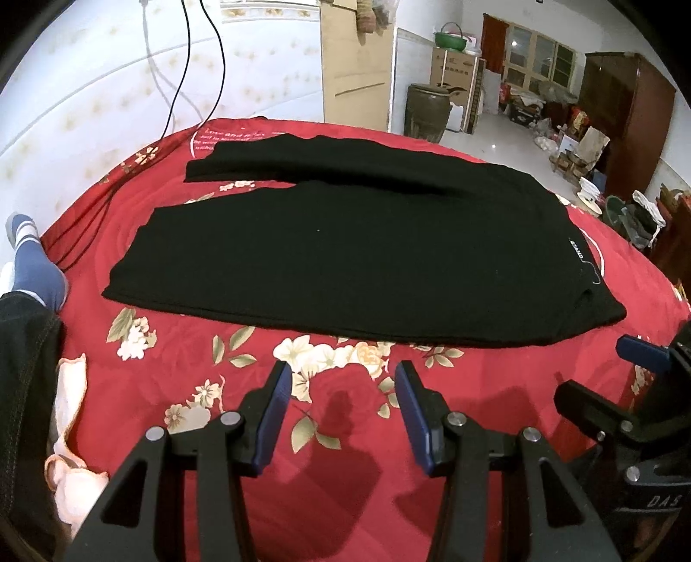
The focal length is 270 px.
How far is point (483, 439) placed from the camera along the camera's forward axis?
0.061 meters

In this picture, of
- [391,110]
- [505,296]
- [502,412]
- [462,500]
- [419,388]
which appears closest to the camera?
[462,500]

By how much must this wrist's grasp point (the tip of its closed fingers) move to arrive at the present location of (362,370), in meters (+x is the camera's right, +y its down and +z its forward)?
(0.015, 0.016, 0.049)

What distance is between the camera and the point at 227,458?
5.7cm

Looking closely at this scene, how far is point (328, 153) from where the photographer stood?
349 mm

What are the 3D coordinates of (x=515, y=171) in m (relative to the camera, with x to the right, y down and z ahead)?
(0.307, -0.222, 0.357)

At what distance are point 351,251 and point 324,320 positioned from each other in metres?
0.074

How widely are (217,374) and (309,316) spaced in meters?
0.083

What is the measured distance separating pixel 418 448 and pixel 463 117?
285.8cm

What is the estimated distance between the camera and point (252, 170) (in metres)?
0.319

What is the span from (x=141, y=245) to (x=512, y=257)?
419 mm

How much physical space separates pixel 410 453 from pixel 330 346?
9.4 centimetres

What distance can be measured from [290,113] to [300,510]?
0.928 meters

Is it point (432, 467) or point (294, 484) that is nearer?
point (432, 467)

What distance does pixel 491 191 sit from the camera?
0.308 m

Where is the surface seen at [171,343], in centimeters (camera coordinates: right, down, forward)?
(-14.2, 3.8, 18.7)

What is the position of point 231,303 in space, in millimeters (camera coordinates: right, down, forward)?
(-91, 5, 207)

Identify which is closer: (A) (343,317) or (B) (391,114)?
(A) (343,317)

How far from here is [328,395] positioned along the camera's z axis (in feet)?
0.555

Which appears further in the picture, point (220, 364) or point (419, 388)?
point (220, 364)

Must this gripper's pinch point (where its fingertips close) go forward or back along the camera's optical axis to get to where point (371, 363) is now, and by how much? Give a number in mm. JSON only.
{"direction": "forward", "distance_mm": 52}

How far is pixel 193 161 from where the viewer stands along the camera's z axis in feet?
1.091

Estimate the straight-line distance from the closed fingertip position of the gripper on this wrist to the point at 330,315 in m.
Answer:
0.074

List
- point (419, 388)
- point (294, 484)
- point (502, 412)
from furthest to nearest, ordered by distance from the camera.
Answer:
point (502, 412) > point (294, 484) > point (419, 388)

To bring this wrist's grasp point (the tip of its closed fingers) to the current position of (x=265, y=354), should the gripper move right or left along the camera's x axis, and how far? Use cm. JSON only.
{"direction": "left", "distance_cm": 5.5}

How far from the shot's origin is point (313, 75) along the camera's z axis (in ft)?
2.206

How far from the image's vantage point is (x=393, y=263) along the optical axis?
0.229m
